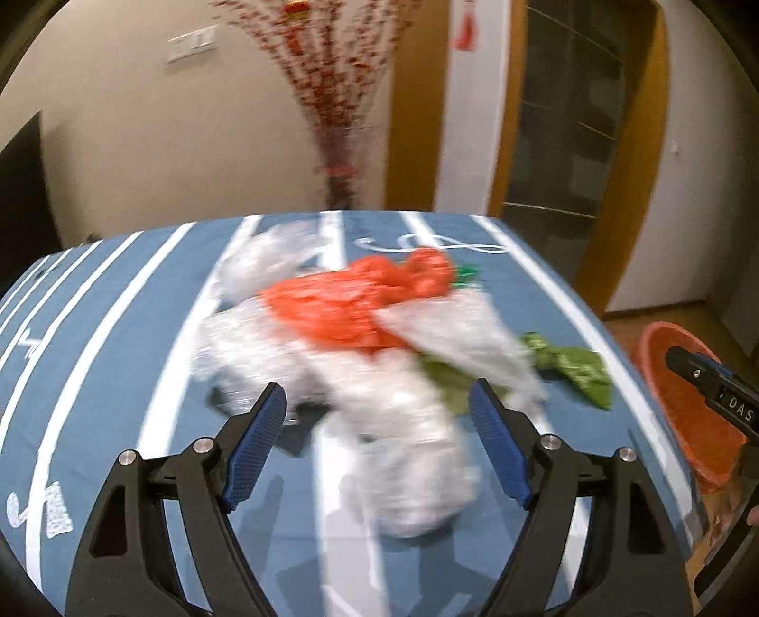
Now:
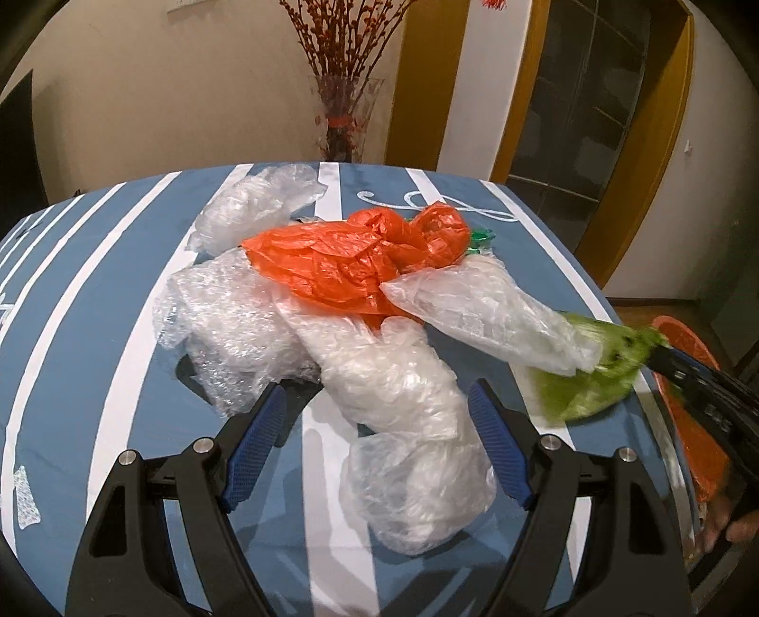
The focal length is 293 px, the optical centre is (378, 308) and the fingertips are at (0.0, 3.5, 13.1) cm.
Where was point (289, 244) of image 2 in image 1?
[298, 293]
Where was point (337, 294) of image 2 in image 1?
[340, 332]
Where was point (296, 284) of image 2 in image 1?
[306, 325]
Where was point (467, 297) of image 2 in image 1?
[446, 323]
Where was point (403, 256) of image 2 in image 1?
[395, 296]
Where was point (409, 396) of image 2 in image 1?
[402, 409]
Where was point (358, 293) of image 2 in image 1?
[358, 330]
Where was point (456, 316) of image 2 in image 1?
[437, 340]
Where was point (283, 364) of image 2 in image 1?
[299, 391]
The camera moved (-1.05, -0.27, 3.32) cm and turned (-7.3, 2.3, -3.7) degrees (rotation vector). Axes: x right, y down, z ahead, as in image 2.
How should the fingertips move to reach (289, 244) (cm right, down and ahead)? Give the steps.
In image 1: (298, 293)
Lens distortion: small
Corrected for the turn = (298, 293) rotated by (7.3, -2.3, 3.7) degrees = (286, 249)
Disparity in y = 249 - 244 = 5 px, too small to triangulate
Estimated depth ~ 15.4 cm
Right of the camera ~ -4.9 cm
Down from the camera ~ -3.5 cm
Offset = (right, down, depth) - fingertips = (-4.9, -3.5, 15.4) - (0.0, 3.5, 13.1) = (-4.9, -7.0, 2.3) cm
If I closed now, would that point be between the fingertips? no
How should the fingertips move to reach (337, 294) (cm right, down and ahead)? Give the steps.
In image 1: (340, 332)
Lens distortion: small
Corrected for the turn = (340, 332) rotated by (7.3, -2.3, 3.7) degrees = (328, 292)
Disparity in x = 328 - 337 = -9 px, too small to triangulate
Estimated depth ~ 14.9 cm
Right of the camera = (x - centre x) * depth / focal length = (337 - 378) * 14.9 / 293 = -2.1 cm
Down from the camera = (y - centre y) * depth / focal length = (294 - 308) * 14.9 / 293 = -0.7 cm
Offset = (right, down, depth) - fingertips = (-2.1, -0.7, 14.9) - (0.0, 3.5, 13.1) = (-2.1, -4.2, 1.8) cm
If I closed now, would that point be between the fingertips? no
